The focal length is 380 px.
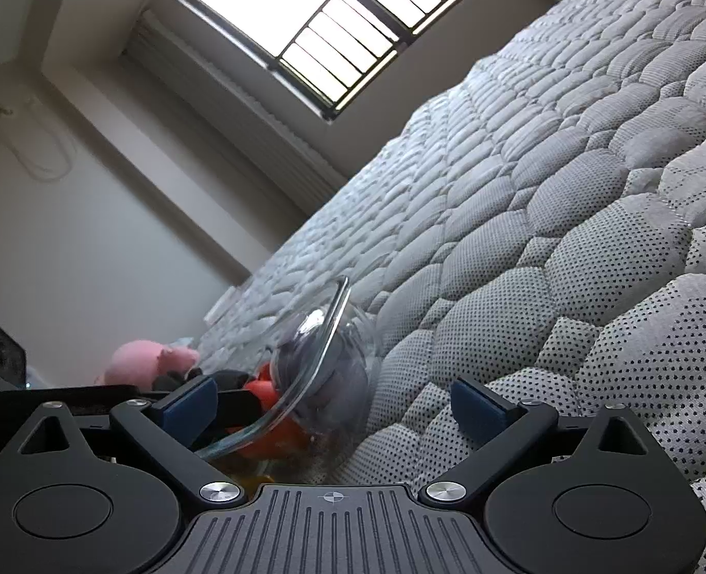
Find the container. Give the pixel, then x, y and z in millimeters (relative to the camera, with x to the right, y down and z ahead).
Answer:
[327,339], at (-13, 27, 201)

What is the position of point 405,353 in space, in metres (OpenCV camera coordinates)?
(0.031, 0.039, 0.224)

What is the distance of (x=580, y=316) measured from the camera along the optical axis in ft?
0.44

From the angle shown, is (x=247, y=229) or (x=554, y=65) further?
(x=247, y=229)

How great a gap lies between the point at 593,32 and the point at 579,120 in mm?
288

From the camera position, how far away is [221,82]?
200.2 centimetres

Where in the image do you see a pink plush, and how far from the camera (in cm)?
(147, 360), 105.1 cm

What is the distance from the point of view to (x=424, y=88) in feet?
6.02

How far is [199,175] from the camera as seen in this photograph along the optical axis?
1.97 meters

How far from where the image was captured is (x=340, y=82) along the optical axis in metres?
2.02

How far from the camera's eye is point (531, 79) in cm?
43.4

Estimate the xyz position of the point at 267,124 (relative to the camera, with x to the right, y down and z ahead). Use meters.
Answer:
(-0.497, -0.962, 2.097)

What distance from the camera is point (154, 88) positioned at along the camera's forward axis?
2046 mm

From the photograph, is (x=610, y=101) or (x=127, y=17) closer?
(x=610, y=101)

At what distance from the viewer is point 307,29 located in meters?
1.88

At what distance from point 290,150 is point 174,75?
0.98 metres

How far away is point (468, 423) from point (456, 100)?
2.945 ft

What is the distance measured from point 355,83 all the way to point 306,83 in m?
0.31

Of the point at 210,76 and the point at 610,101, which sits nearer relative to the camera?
the point at 610,101
